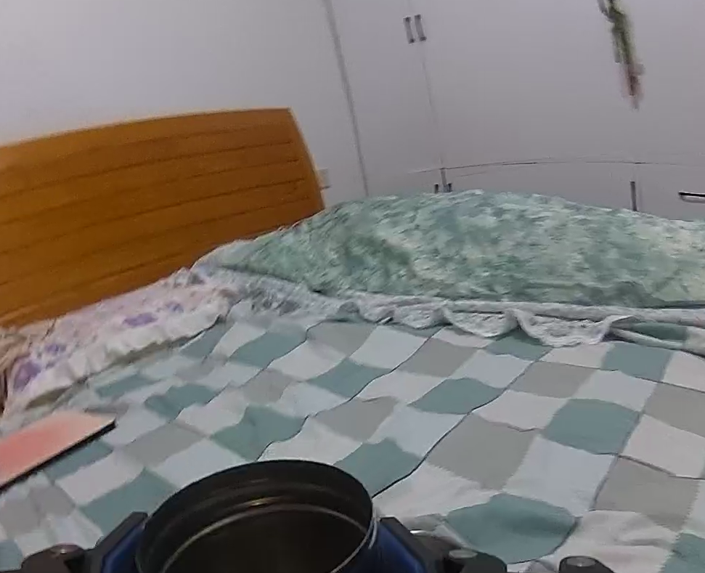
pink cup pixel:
Not visible.
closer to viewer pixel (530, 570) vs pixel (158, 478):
Pixel (530, 570).
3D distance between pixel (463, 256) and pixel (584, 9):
1327 millimetres.
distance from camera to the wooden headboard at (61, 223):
1354 millimetres.
